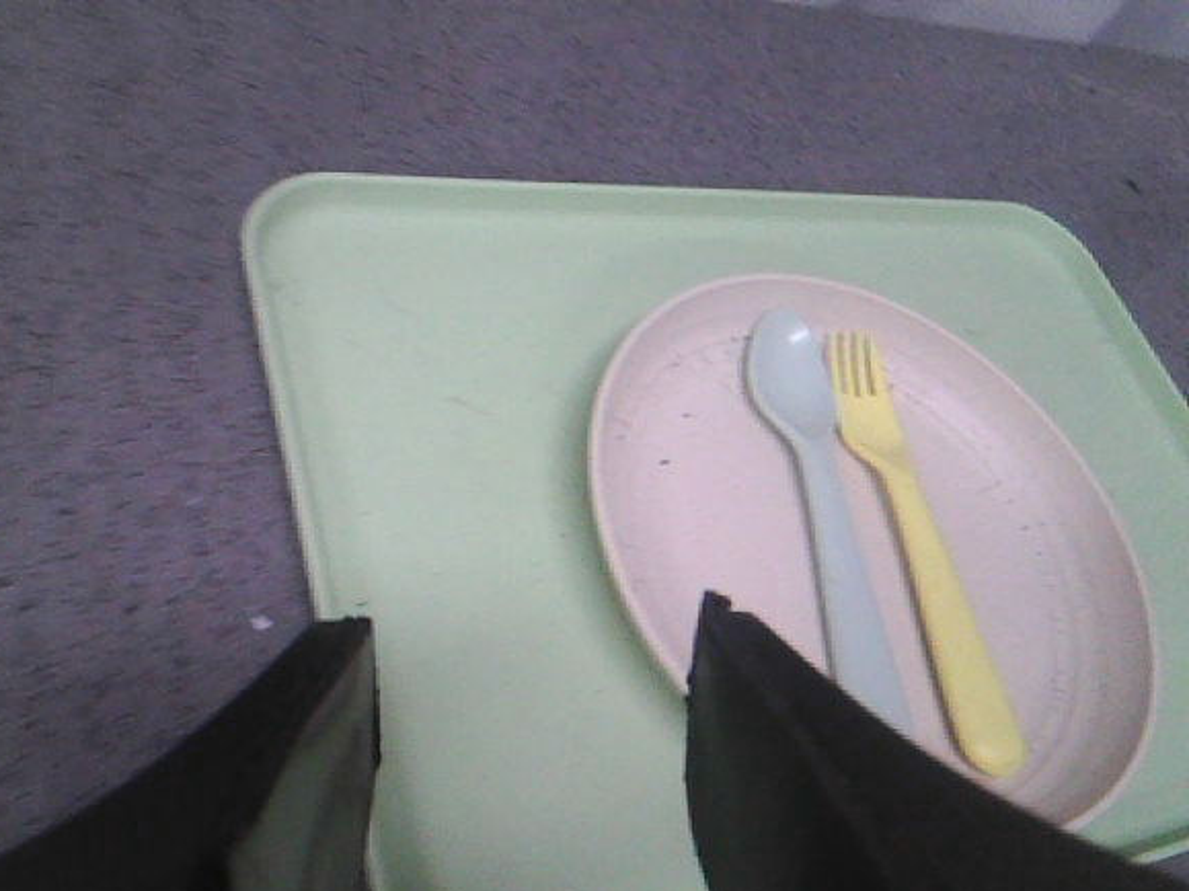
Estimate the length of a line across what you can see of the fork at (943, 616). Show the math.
Real size ~ 15.9 cm
Endpoints: (837, 332), (1003, 774)
Size in pixels = sqrt((1003 - 837)**2 + (774 - 332)**2) = 472 px
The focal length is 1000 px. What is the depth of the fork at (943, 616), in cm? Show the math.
Depth = focal length * real size / size in pixels = 1000 * 15.9 / 472 = 33.7 cm
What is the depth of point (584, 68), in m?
0.44
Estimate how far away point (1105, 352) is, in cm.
45.0
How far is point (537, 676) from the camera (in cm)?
28.6
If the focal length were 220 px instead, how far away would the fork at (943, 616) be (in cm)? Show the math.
Depth = focal length * real size / size in pixels = 220 * 15.9 / 472 = 7.4 cm
